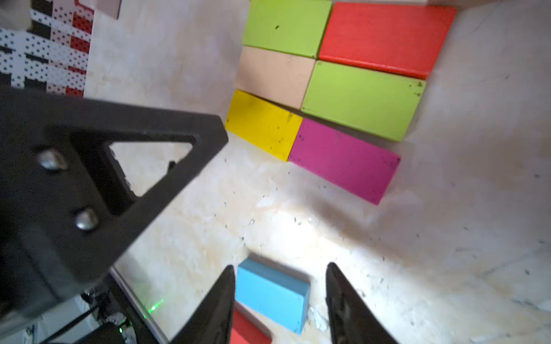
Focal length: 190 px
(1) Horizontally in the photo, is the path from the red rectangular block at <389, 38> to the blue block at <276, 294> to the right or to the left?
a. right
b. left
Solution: b.
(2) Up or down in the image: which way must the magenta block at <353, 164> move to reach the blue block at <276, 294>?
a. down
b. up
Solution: a.
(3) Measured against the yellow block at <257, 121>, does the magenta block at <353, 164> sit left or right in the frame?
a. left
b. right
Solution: b.
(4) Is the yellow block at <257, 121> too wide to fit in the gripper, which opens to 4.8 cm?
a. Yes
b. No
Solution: b.
